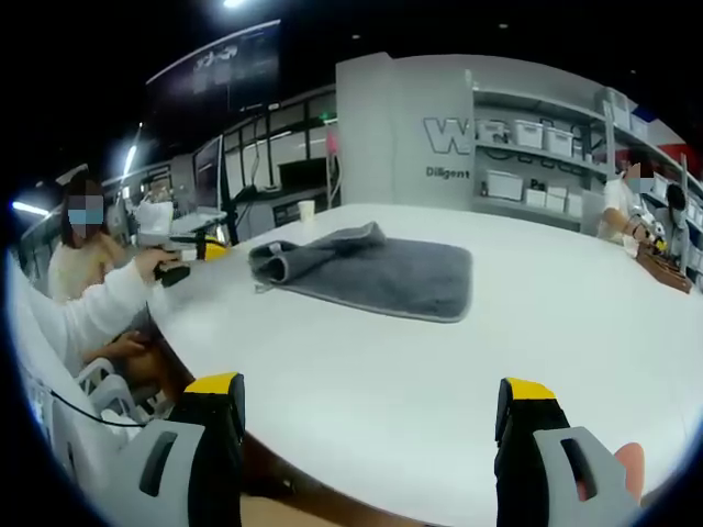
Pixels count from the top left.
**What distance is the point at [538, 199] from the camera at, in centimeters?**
181.2 cm.

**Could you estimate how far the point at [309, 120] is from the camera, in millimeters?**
3246 mm.

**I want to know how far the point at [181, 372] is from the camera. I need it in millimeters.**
256 mm.

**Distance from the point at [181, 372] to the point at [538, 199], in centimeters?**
277.1 cm.

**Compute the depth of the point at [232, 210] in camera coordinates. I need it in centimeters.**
74.6 cm.

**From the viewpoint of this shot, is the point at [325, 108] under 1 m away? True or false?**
False.

